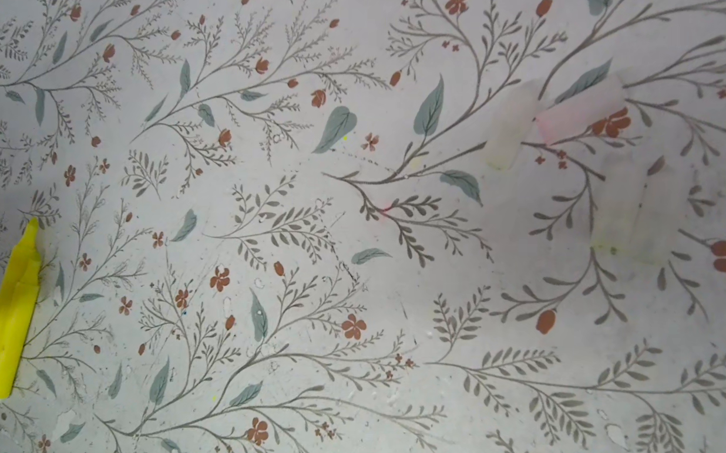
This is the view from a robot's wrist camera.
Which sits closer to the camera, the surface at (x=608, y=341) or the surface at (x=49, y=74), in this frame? The surface at (x=608, y=341)
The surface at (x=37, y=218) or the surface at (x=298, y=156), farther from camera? The surface at (x=37, y=218)
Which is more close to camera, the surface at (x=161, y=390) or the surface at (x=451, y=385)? The surface at (x=451, y=385)
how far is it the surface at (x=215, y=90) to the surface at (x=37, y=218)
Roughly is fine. 9 in
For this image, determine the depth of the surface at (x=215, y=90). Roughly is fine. 12 in
